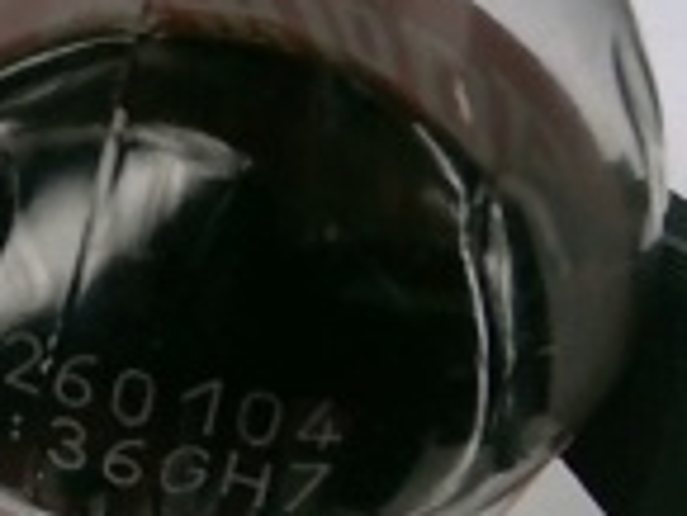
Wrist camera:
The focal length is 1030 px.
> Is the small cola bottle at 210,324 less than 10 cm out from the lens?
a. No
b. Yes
b
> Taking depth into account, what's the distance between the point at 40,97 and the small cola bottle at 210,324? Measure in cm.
1.9 cm
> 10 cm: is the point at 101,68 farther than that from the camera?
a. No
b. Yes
a
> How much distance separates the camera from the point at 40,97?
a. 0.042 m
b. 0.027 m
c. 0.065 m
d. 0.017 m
c
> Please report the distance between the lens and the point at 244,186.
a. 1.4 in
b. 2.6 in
b
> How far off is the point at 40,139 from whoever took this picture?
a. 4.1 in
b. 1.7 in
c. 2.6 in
c
